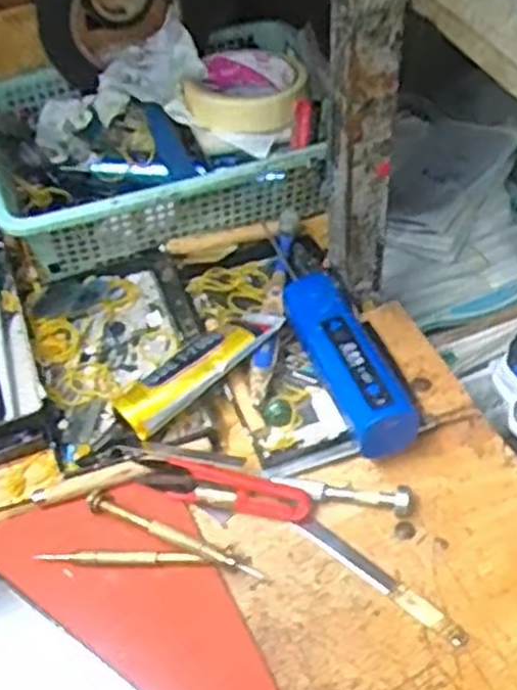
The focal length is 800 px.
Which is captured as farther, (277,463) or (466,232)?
(466,232)

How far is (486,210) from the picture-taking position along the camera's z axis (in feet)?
2.408

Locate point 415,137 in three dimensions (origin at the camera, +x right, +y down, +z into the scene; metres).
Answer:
(0.153, -0.199, 0.804)

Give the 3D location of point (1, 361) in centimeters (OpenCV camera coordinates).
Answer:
(-15.5, 1.1, 48.4)

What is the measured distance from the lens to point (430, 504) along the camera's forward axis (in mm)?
449

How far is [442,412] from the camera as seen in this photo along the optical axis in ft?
1.602

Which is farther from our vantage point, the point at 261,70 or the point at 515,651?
the point at 261,70

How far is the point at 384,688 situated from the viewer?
378 mm

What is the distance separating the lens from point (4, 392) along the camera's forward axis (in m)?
0.477

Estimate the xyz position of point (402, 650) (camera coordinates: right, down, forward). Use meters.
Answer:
(0.073, 0.155, 0.391)

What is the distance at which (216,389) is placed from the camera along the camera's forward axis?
493 millimetres

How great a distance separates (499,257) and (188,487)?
1.306ft

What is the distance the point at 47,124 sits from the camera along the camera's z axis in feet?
2.051

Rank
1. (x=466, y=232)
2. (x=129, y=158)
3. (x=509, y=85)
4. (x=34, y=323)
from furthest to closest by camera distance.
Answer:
(x=466, y=232) > (x=129, y=158) > (x=34, y=323) > (x=509, y=85)

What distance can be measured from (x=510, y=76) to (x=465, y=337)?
0.292 metres

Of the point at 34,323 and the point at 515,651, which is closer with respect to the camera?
the point at 515,651

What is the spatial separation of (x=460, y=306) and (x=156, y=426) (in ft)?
1.068

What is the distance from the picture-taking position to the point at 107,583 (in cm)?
41.9

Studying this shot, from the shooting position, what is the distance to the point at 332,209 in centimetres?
51.2

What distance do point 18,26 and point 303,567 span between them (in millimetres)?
410

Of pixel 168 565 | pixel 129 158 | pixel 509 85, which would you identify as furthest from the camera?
pixel 129 158

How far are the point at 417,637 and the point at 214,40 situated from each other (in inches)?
18.92

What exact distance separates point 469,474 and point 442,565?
63mm
